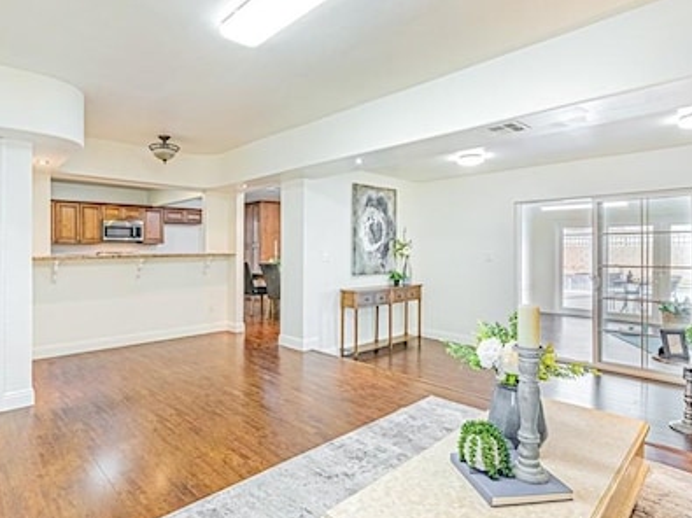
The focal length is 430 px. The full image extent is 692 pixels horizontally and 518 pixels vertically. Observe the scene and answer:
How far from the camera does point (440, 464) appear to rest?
176 centimetres

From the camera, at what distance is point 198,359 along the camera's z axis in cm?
480

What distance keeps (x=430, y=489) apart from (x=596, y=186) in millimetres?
5136

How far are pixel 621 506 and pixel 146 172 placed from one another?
5.42 meters

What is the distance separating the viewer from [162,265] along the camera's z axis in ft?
19.0

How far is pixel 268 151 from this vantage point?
4925mm

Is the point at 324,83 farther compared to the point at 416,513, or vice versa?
the point at 324,83

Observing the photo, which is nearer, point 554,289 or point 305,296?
point 305,296

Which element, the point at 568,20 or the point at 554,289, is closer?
the point at 568,20

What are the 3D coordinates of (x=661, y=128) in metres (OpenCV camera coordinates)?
(2.90, -1.22, 4.33)

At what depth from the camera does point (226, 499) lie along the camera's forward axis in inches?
84.0

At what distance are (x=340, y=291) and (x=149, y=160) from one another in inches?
117

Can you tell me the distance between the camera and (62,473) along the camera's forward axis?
231 cm

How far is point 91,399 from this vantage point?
11.3 ft

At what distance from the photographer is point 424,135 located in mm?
3373

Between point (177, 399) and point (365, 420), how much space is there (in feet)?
5.17

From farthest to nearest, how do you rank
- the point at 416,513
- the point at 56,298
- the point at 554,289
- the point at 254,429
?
the point at 554,289
the point at 56,298
the point at 254,429
the point at 416,513

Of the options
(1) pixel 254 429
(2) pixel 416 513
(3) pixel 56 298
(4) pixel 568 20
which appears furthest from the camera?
(3) pixel 56 298

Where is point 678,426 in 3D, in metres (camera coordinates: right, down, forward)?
(2.59, 1.32, 3.68)

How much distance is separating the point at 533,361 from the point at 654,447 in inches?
78.2

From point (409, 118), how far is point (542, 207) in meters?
3.51

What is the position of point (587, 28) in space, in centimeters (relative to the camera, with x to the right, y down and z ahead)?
(134, -130, 259)

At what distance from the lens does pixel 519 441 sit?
5.45ft
